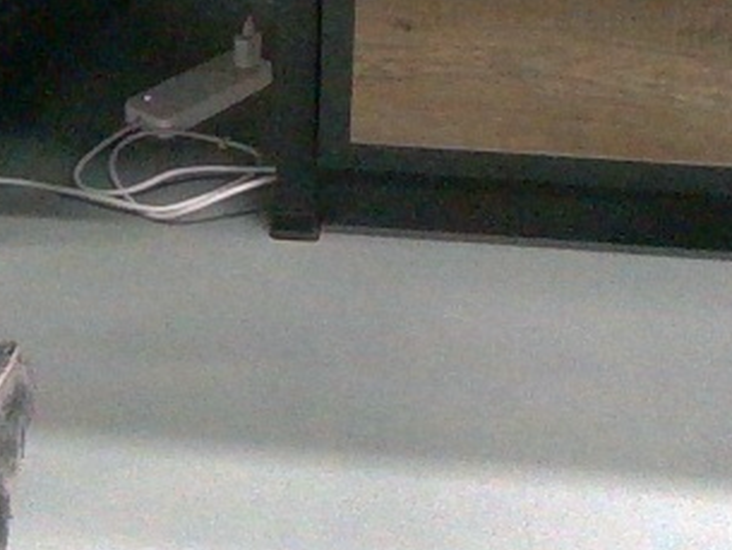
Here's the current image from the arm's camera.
**Question:** Estimate the camera's range to point (711, 174). A rough figure will do.
**Answer:** 875 millimetres

**Question:** Which is nearer to the camera, would you say: point (10, 390) or point (123, 217)?
**Answer:** point (10, 390)

**Question:** Measure how far point (711, 174) and point (10, 390) are from each other. A rough figure will do.
**Answer:** 861 millimetres

**Question:** As seen in the photo, which lies farther from the camera: point (627, 493) or point (296, 128)?
**Answer:** point (296, 128)

**Question:** Tell me the distance from the viewpoint to point (42, 303). A rough figure will do.
**Answer:** 865 millimetres

